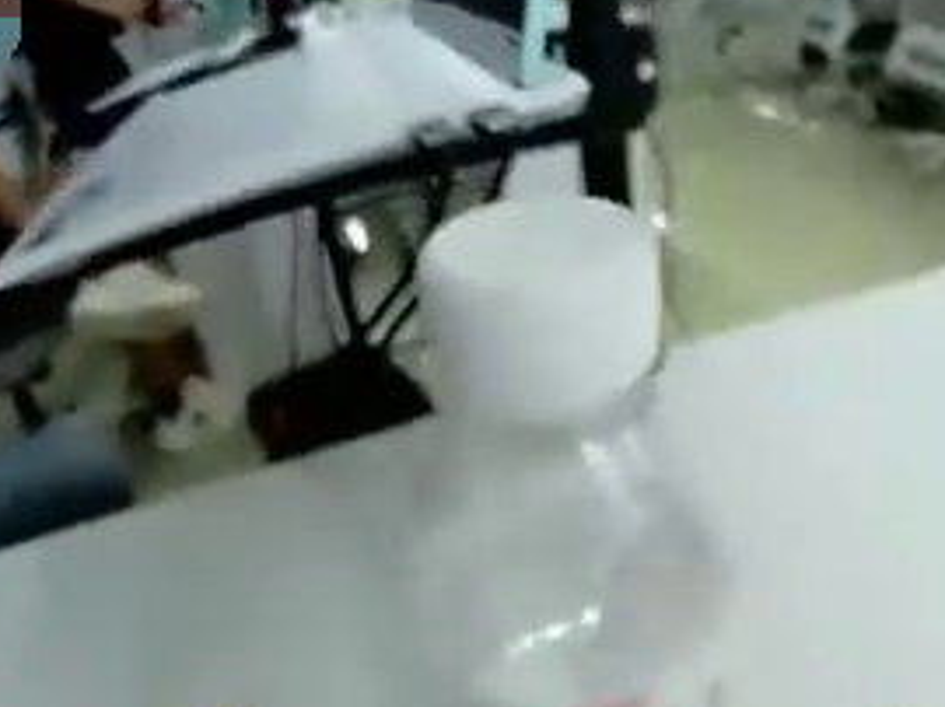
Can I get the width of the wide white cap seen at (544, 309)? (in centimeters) about 3.0 centimeters
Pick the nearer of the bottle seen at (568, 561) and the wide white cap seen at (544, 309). the wide white cap
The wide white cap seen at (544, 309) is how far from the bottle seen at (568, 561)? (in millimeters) about 41 millimeters
